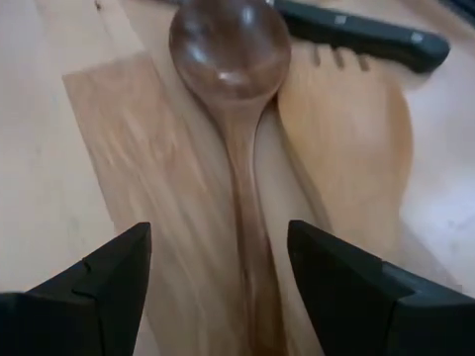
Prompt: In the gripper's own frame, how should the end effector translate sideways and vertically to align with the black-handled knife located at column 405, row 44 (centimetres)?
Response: right by 10.0, up by 6.6

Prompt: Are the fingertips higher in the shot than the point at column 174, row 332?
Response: yes

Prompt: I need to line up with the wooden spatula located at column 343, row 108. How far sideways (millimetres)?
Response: right by 60

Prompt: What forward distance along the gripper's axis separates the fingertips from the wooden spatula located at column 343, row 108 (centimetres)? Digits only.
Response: 5.6

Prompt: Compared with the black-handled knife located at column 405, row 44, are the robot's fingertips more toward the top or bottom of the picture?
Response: bottom

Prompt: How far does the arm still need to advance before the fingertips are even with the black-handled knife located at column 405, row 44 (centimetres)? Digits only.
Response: 8.5

